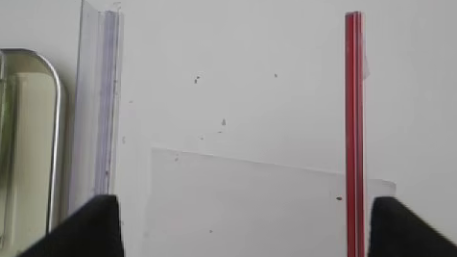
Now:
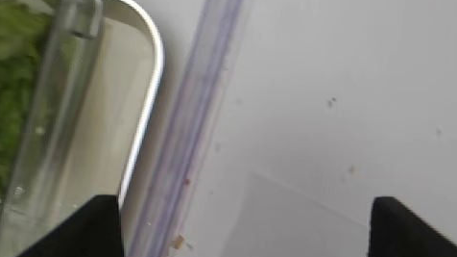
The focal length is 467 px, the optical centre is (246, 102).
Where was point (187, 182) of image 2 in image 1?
[107, 173]
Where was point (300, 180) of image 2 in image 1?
[189, 144]
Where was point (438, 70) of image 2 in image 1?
[261, 35]
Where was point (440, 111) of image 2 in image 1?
[271, 63]
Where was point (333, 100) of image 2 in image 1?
[196, 79]
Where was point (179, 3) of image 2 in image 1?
[68, 46]
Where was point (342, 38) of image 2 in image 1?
[189, 34]
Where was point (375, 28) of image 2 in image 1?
[210, 20]
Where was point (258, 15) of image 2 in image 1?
[127, 37]
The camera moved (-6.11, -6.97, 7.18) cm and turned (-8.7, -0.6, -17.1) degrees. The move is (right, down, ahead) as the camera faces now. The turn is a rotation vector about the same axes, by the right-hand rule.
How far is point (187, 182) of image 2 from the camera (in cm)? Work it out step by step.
Match in image 1: (107, 173)
Lens distortion: small
Corrected for the turn = (107, 173) rotated by (8.7, 0.6, 17.1) degrees = (109, 60)
Shift in y = 60 − 182 = -122 px
Pixels from centre = 60 − 102 = -42 px
Depth = (focal length × move down − pixels from centre × move ahead) ÷ shift = (467 × (-6.97) − (-42) × 7.18) ÷ (-122) = (-3254.99 − (-301.56)) ÷ (-122) = -2953.43 ÷ (-122) = 24.2 cm
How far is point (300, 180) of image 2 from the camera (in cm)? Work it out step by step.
Match in image 1: (189, 144)
Lens distortion: small
Corrected for the turn = (189, 144) rotated by (8.7, 0.6, 17.1) degrees = (195, 56)
Shift in y = 56 − 180 = -124 px
Pixels from centre = 56 − 102 = -46 px
Depth = (focal length × move down − pixels from centre × move ahead) ÷ shift = (467 × (-6.97) − (-46) × 7.18) ÷ (-124) = (-3254.99 − (-330.28)) ÷ (-124) = -2924.71 ÷ (-124) = 23.6 cm
